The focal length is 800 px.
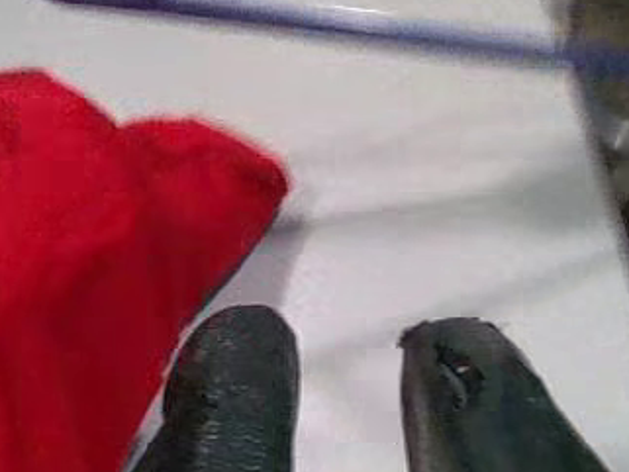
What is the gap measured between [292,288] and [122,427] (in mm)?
69

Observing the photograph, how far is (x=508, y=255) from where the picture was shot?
0.229 meters

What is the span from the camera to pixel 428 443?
76 millimetres

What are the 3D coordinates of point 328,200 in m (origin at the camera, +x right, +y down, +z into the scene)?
(0.004, -0.011, 0.256)

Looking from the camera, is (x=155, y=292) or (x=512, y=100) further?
(x=512, y=100)

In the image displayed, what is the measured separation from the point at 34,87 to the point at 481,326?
16.2 cm

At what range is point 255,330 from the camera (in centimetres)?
8.6

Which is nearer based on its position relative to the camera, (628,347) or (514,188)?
(628,347)

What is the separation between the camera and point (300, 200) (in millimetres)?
258

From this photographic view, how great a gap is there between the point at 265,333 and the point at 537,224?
0.168 meters

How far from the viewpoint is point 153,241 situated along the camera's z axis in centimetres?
19.7

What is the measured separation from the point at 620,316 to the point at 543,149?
0.254 ft

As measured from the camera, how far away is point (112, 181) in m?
0.188

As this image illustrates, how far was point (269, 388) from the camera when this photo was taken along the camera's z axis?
0.076 meters

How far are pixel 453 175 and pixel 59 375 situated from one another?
148 mm

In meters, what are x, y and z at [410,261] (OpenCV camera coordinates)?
(0.027, 0.008, 0.230)

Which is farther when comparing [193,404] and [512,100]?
[512,100]

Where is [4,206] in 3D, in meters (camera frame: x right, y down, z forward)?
(-0.066, -0.006, 0.170)

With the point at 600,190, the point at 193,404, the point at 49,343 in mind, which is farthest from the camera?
the point at 600,190

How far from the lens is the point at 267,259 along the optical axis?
0.236 m

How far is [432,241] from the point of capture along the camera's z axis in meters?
0.236

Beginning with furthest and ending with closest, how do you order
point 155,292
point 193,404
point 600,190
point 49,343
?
1. point 600,190
2. point 155,292
3. point 49,343
4. point 193,404

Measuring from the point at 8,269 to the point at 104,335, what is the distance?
27 millimetres
